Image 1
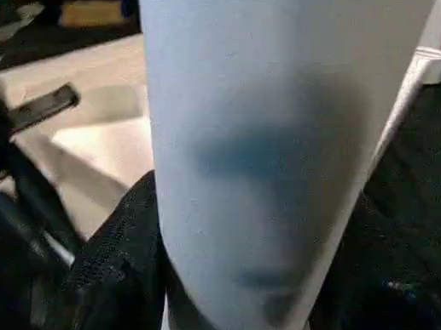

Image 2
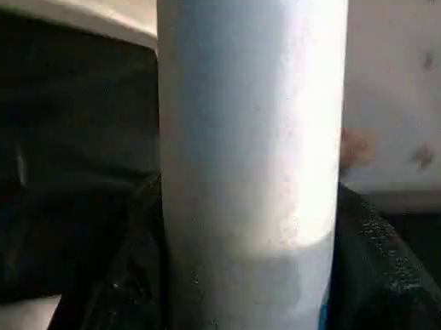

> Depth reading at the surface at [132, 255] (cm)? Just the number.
6.7
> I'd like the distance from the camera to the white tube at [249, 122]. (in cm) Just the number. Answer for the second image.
6.3
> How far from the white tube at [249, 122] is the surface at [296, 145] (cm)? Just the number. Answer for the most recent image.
1.0
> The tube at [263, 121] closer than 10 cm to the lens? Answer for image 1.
Yes.
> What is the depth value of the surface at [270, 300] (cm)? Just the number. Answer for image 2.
7.1
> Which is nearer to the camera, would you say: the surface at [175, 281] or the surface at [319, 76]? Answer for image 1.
surface at [319, 76]
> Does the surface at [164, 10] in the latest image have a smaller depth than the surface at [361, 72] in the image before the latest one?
No.
